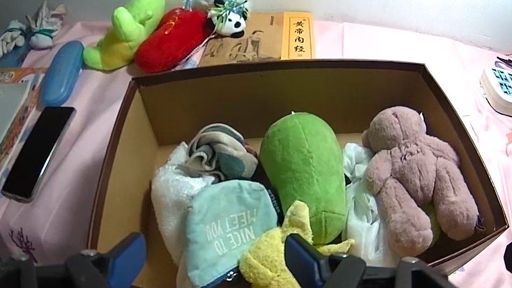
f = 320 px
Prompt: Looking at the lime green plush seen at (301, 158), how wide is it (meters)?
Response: 0.069

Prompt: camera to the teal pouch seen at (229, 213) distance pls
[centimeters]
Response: 27.8

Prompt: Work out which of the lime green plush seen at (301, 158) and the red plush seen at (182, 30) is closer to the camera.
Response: lime green plush

